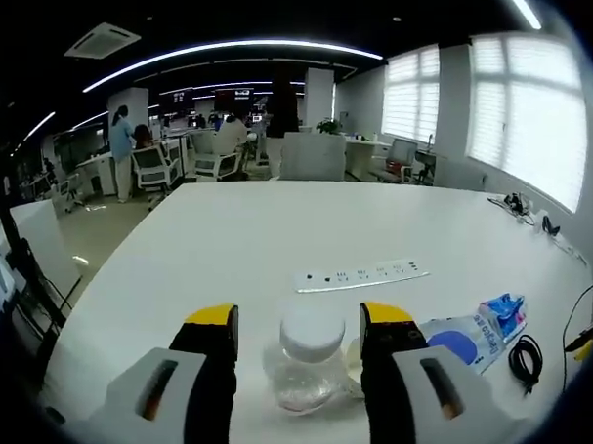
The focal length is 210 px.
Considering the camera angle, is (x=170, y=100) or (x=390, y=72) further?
(x=390, y=72)

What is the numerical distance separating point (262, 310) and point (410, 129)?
381.9 centimetres

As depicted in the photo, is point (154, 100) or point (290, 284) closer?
point (290, 284)

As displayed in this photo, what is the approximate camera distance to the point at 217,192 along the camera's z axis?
72.7 centimetres

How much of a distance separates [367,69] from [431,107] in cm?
265.8

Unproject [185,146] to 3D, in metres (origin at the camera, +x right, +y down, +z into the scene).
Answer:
(-1.917, -1.271, 2.993)

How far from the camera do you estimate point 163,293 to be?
0.960 ft

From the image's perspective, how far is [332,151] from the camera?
4.649ft

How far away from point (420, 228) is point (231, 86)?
580.6 centimetres

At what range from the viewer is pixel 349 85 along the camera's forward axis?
5.166 metres

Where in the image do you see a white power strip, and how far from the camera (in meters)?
(360,275), 0.367 meters

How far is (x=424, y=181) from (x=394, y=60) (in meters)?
2.799

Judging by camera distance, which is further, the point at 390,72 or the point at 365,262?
the point at 390,72

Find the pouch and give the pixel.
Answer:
(456, 343)

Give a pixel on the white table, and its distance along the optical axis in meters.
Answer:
(234, 227), 0.505 meters

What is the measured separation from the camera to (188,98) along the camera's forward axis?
243.9cm

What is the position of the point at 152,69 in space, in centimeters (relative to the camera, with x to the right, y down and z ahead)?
(-360.4, -372.3, 306.9)

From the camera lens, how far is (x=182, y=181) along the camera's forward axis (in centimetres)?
302.2

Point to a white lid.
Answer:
(312, 327)

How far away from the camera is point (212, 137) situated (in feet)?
7.544

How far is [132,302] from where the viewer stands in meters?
0.257
